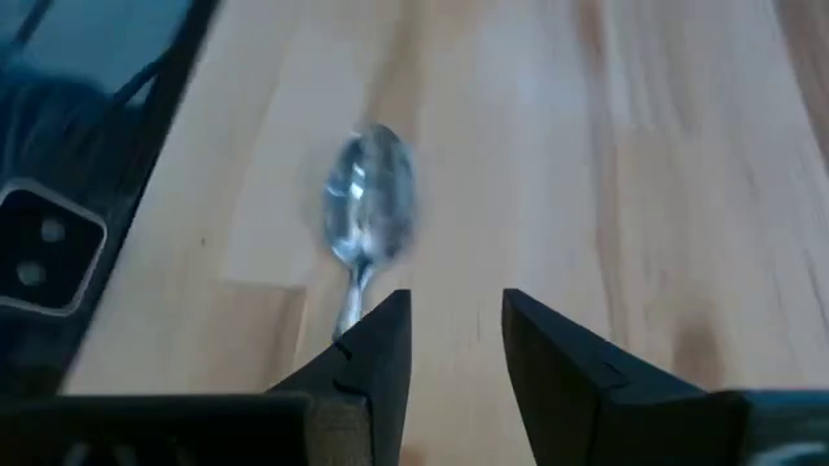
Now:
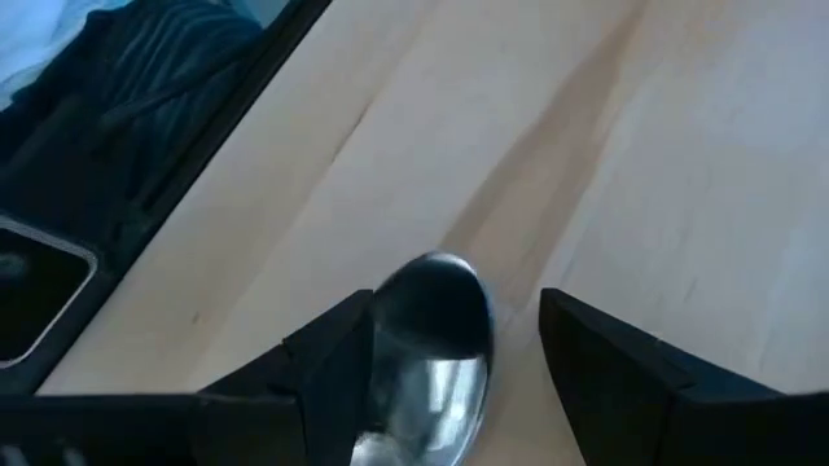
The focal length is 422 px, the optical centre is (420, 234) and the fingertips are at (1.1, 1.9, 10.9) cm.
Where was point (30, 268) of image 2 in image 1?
[67, 231]
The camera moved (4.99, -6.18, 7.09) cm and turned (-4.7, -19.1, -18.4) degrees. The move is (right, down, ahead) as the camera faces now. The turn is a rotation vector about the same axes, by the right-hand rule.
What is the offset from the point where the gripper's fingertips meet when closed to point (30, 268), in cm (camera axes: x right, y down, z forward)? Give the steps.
In image 1: (67, 231)
Lens distortion: small
Without the rotation = (67, 231) rotated by (4.7, 19.1, 18.4) degrees = (275, 127)
Shift in x = 275 − 30 = 245 px
Pixels from centre = 275 − 420 = -145 px
Depth = (focal length × move right − pixels from centre × move ahead) / shift = (422 × 4.99 − (-145) × 7.09) / 245 = (2105.78 − (-1028.05)) / 245 = 3133.83 / 245 = 12.8 cm
Right of the camera ≈ -12.0 cm
Down from the camera ≈ 1.0 cm
Offset = (right, down, depth) − fingertips = (-12.0, 1.0, 12.8) − (1.1, 1.9, 10.9) = (-13.1, -0.9, 1.9) cm
Between the fingers? no
